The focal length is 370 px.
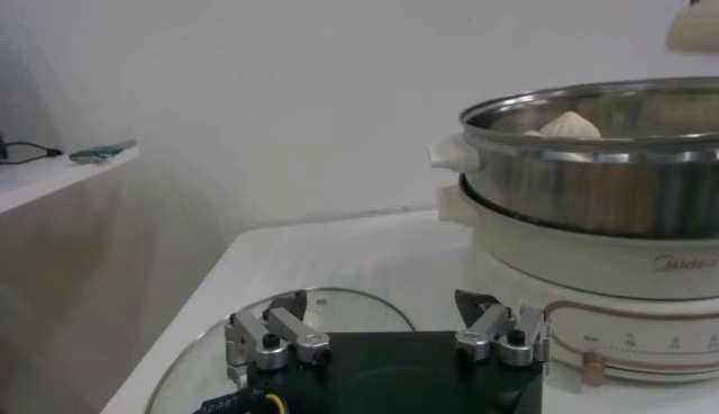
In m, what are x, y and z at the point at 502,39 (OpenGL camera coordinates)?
(0.236, 0.285, -0.608)

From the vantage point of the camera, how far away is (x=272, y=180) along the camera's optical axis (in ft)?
2.397

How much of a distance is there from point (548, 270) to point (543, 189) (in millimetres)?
73

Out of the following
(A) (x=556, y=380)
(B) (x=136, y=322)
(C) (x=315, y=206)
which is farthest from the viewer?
(B) (x=136, y=322)

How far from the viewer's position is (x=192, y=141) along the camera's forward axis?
2.330ft

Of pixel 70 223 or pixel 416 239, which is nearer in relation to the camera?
pixel 416 239

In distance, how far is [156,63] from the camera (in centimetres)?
65.9

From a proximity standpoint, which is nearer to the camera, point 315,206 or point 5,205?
point 5,205

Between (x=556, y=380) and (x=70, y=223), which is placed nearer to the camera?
(x=556, y=380)

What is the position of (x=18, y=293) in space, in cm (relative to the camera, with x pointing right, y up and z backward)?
(-80.4, -18.8, -86.7)

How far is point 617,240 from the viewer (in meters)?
0.266

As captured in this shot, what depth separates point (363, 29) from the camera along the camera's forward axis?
2.021 feet

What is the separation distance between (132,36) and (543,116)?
682 mm

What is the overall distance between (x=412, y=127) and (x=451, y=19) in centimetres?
18.3

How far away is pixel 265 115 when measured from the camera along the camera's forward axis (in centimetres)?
68.3

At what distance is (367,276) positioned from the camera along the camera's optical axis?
0.537 m

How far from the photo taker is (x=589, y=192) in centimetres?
26.8

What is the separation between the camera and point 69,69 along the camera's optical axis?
0.672m

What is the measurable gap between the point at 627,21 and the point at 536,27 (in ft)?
0.467

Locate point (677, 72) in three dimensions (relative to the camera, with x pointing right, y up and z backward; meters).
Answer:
(0.531, 0.234, -0.613)

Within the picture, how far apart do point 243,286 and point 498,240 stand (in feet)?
1.268

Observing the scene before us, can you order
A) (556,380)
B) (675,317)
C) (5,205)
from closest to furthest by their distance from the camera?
(675,317), (556,380), (5,205)

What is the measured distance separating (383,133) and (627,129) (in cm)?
36.9
